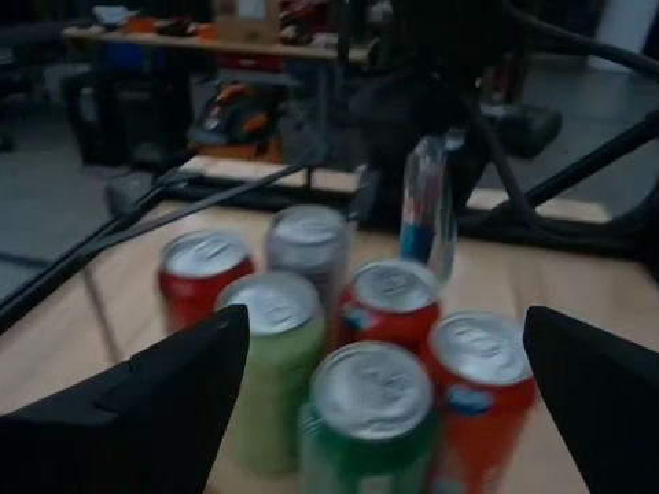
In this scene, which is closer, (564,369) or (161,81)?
(564,369)

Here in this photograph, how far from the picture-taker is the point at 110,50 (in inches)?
118.99

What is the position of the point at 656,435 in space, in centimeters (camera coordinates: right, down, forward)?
(5.1, 2.9, 6.5)

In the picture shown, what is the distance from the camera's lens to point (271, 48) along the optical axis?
2611 mm

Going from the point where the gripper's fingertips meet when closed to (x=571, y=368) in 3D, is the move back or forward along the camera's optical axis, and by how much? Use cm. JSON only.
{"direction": "back", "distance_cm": 2.3}

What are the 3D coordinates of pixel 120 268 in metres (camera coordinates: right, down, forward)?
(-0.260, 0.026, 0.563)

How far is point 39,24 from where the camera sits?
3347 mm

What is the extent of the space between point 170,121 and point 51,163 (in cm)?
88.0

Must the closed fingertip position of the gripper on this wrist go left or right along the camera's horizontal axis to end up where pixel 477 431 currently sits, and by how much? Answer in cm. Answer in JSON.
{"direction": "right", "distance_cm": 5.7}

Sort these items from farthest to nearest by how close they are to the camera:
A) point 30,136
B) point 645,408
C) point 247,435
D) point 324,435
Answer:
point 30,136, point 247,435, point 324,435, point 645,408

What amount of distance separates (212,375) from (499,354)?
0.580 feet

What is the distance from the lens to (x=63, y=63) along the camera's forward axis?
3.535 metres

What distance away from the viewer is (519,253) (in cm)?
61.7

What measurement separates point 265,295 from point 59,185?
2.959 m

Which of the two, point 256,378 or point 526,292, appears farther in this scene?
point 526,292

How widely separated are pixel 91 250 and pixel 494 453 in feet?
1.712

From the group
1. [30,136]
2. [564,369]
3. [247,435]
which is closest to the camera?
[564,369]

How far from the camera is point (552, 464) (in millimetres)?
299

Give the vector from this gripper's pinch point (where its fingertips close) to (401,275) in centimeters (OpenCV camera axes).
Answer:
(3.0, -0.2, 16.8)

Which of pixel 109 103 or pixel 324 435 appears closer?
pixel 324 435

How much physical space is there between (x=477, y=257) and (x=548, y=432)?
314mm

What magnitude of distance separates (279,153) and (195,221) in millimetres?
1786

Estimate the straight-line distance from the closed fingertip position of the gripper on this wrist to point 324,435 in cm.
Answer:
10.2

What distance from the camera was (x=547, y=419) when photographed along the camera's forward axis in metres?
0.333

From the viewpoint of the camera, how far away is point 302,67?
127.18 inches

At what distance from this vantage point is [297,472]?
0.288 metres

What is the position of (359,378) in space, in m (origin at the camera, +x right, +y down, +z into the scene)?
(0.014, 0.060, 0.202)
